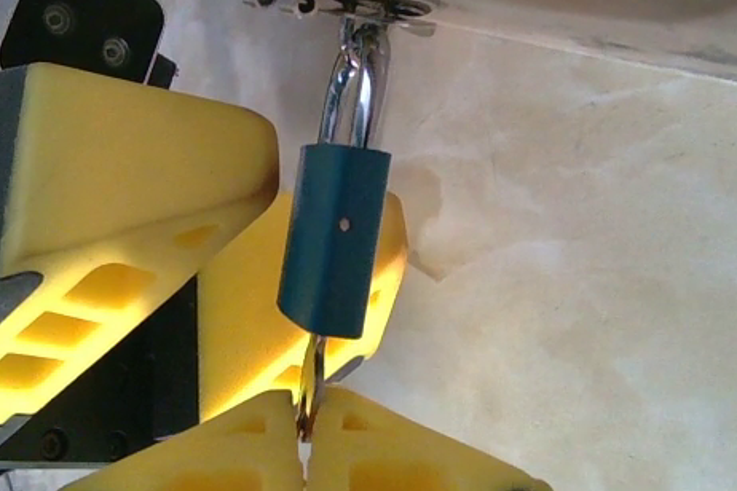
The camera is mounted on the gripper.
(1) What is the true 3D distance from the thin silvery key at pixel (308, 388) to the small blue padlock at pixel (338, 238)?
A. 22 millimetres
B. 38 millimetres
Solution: A.
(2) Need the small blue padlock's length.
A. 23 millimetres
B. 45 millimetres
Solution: B.
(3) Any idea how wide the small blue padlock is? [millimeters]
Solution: 13 millimetres
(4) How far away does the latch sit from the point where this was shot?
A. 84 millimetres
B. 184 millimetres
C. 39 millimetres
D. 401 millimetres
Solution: A.
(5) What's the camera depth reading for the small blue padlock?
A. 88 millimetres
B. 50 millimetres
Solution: A.
